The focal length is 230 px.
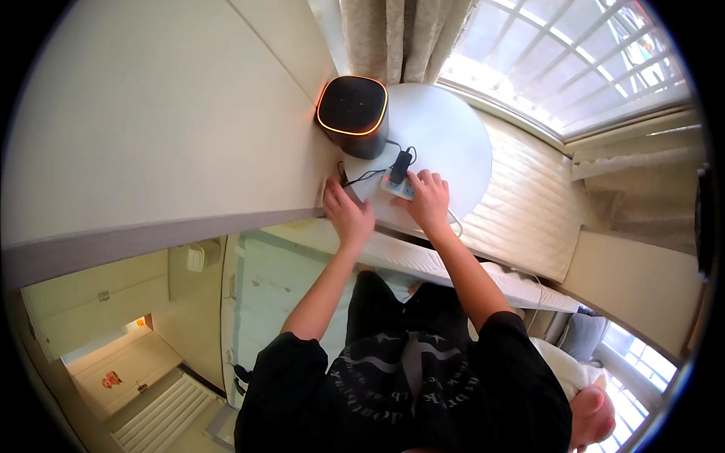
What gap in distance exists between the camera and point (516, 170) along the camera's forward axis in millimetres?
785

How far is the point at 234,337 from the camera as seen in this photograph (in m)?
1.472

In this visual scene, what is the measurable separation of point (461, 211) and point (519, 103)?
0.759m

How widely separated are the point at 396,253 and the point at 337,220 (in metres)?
0.188

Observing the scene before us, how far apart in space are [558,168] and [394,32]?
93.2 cm

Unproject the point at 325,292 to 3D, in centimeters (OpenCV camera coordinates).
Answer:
(-6.0, 14.2, 44.8)

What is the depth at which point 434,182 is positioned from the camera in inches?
19.12

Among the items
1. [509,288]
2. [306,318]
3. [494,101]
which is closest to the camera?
[306,318]

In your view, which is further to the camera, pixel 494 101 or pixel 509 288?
pixel 494 101

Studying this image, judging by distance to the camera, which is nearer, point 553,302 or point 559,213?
point 553,302

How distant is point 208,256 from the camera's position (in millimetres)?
1730

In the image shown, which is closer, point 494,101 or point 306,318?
point 306,318

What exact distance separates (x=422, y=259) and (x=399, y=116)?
38.0cm

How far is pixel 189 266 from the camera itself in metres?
1.658

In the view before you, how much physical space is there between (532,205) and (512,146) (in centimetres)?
26.3

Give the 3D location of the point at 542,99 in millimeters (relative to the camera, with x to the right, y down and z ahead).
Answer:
(863, -561, 702)

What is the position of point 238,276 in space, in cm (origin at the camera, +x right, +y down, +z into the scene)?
(-81.5, 37.9, 143.9)

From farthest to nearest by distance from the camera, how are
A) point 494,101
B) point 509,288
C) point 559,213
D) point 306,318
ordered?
point 559,213 → point 494,101 → point 509,288 → point 306,318

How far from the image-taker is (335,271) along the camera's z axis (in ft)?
1.543

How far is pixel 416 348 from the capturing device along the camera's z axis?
351 millimetres

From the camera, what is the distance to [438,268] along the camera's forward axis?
0.607 metres

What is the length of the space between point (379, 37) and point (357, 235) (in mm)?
471

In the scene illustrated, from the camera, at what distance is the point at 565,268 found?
30.39 inches
